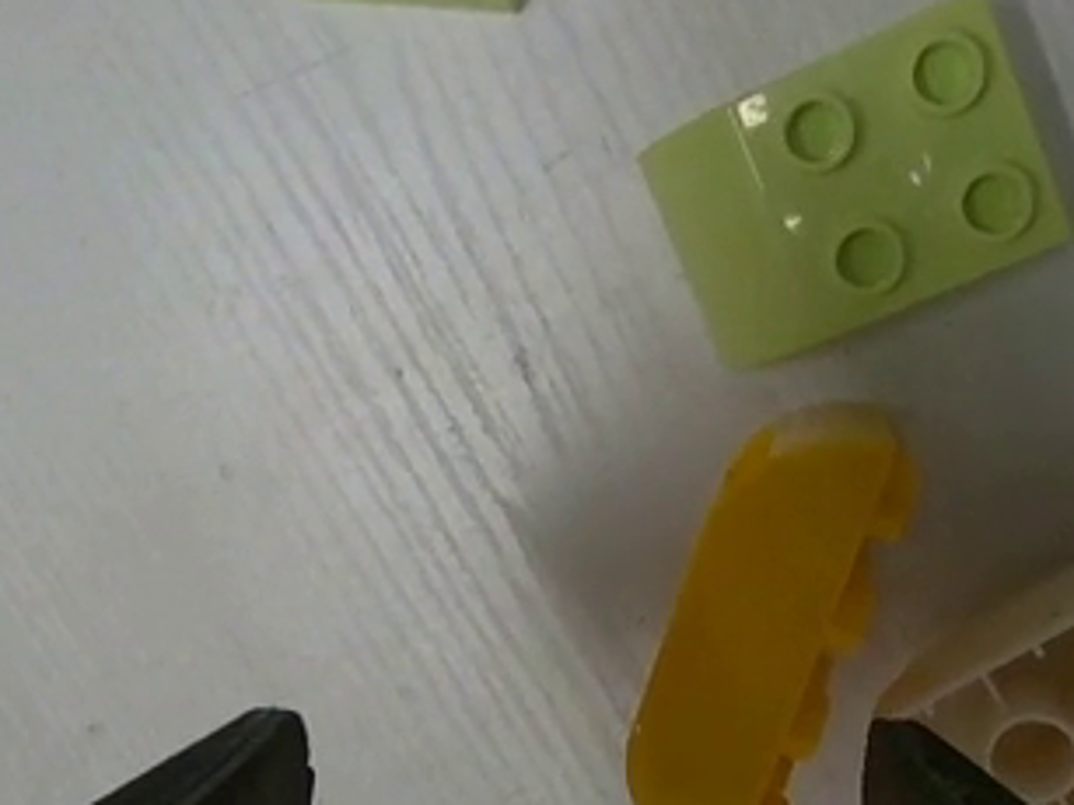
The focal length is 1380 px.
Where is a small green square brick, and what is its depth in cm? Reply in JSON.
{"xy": [876, 180], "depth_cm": 16.7}
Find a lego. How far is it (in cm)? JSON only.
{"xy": [774, 600], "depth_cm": 17.1}
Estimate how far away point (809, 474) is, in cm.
16.6
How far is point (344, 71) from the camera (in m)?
0.191
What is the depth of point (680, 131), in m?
0.172
